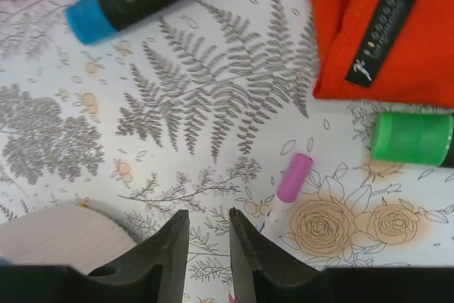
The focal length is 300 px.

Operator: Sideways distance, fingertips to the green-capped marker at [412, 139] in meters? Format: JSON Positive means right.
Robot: {"right_m": 0.103}
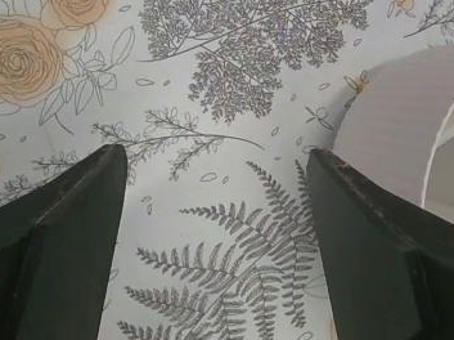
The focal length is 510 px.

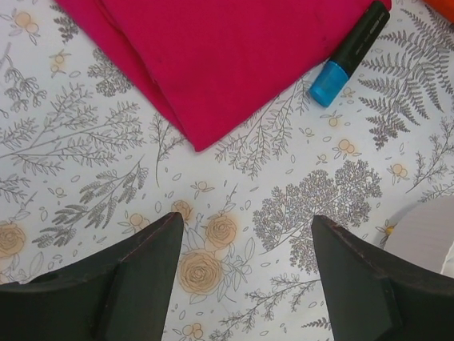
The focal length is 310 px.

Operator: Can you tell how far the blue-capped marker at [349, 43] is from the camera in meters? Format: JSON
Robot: {"value_m": 0.281}
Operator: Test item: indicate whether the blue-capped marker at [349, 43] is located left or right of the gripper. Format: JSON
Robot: {"value": "right"}
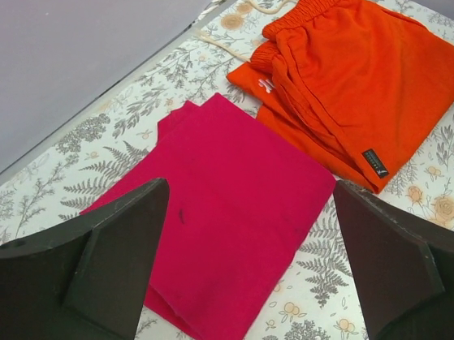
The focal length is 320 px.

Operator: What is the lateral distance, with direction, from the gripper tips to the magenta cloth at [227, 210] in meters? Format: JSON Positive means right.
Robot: {"right_m": -0.030}
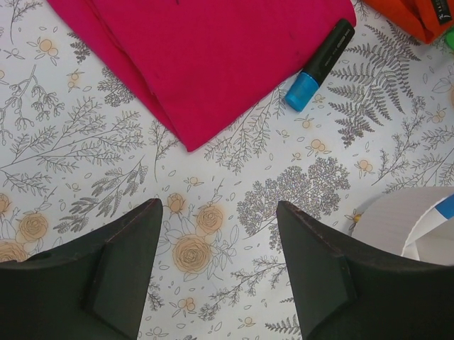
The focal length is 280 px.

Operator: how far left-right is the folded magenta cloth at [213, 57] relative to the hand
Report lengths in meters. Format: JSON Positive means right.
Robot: {"right_m": -0.007}
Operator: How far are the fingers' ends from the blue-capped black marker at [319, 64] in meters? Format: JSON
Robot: {"value_m": 0.216}
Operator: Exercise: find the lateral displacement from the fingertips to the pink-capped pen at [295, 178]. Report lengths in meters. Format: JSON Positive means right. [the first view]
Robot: {"right_m": 0.053}
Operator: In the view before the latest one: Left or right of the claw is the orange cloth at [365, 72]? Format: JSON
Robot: {"value": "right"}
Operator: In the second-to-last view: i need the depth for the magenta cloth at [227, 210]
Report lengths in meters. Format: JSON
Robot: {"value_m": 0.377}
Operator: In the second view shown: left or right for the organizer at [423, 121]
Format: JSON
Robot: {"value": "right"}
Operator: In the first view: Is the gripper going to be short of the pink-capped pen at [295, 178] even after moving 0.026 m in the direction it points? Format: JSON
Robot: {"value": true}
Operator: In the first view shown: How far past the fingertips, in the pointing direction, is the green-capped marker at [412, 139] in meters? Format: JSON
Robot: {"value_m": 0.031}
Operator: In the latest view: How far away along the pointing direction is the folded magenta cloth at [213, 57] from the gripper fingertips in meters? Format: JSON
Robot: {"value_m": 0.182}
